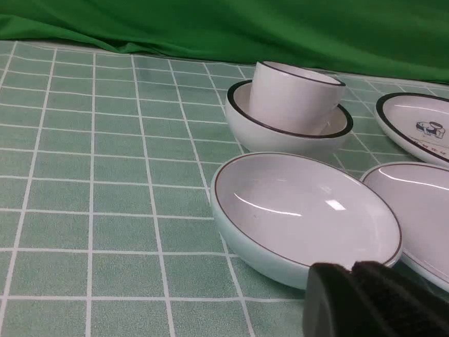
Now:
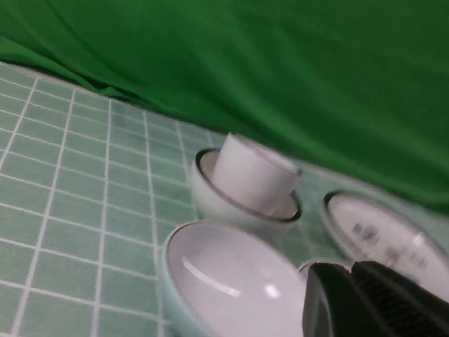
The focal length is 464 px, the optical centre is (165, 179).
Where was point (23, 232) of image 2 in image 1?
[74, 201]
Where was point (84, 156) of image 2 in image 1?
[117, 116]
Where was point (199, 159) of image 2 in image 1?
[231, 95]
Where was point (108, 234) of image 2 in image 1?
[157, 186]
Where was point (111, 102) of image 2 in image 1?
[133, 58]
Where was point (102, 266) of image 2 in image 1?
[157, 217]
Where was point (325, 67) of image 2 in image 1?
out of view
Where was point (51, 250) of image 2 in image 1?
[104, 212]
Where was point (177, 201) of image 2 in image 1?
[219, 141]
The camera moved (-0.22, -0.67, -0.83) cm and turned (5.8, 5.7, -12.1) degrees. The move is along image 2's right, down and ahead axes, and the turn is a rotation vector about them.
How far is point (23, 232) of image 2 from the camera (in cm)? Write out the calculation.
Same point in image 1: (74, 201)
Lens distortion: small
Without the rotation = (74, 201) rotated by (-5.8, -5.7, 12.1) degrees = (17, 224)
Parallax in y = 224 - 232 = -8 px, too small to triangulate
Depth ≈ 33.5 cm
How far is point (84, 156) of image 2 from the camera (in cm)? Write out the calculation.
Same point in image 1: (117, 116)
Lens distortion: small
Without the rotation = (117, 116) rotated by (-5.8, -5.7, 12.1) degrees = (80, 149)
Parallax in y = 149 - 156 = -7 px, too small to triangulate
Depth ≈ 46.0 cm
